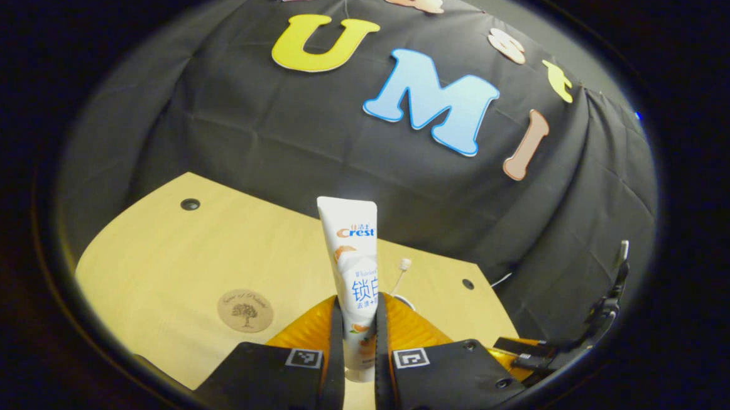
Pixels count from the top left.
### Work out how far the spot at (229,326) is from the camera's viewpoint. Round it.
The distance between the lens and the spot at (229,326) is 8 inches.

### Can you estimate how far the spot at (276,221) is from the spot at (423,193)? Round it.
In the real scene, the spot at (423,193) and the spot at (276,221) are separated by 19 inches, point to point.

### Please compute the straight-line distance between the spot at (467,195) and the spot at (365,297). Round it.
Taking depth into account, the spot at (467,195) and the spot at (365,297) are 28 inches apart.

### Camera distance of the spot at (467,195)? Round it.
Along the camera's viewing axis, the spot at (467,195) is 27 inches out.

